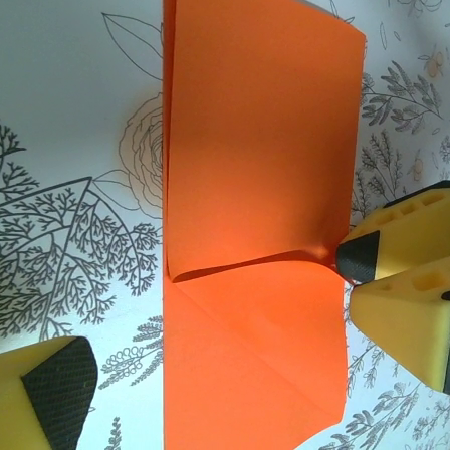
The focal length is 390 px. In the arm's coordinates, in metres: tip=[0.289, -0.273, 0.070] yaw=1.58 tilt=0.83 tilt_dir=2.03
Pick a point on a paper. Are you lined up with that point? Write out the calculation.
Paper: at (267, 68)
Going straight down, the gripper lands at: (170, 298)
Gap right in the image: about 0.044 m
Gap up in the image: about 0.081 m
Image right, in the arm's axes = (cos(yaw), sin(yaw)) = (cos(1.58), sin(1.58)) = (-0.009, 1.000)
Image up, in the arm's axes = (-sin(yaw), cos(yaw)) = (-1.000, -0.009)
Move = gap right * image right + gap up * image up = 0.044 * (-0.009, 1.000) + 0.081 * (-1.000, -0.009) = (-0.081, 0.043) m
New position = tip + move = (0.289, -0.273) + (-0.081, 0.043) = (0.208, -0.230) m
Length of the move = sqrt((-0.081)^2 + 0.043^2) = 0.092 m
Lined up (within 0.02 m)? 0.092 >= 0.02, so no
